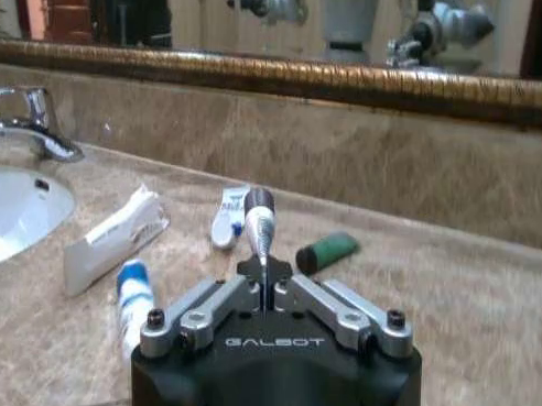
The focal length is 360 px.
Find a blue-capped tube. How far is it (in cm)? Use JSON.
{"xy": [133, 302], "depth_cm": 35.9}
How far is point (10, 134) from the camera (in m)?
0.700
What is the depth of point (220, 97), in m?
0.664
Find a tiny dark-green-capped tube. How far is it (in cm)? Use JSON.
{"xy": [326, 252], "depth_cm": 46.9}
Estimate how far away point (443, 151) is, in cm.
51.9
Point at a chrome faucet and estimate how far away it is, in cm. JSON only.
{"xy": [33, 119], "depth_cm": 74.1}
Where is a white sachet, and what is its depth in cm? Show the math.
Pixel: (116, 236)
Opposite edges: (64, 279), (160, 201)
Span in pixels = √((160 − 64)² + (279 − 201)²) = 124 px
Physical span ≈ 15.9 cm
Distance from the camera = focal length × physical span ÷ span in pixels = 360 × 15.9 ÷ 124 = 46.2 cm
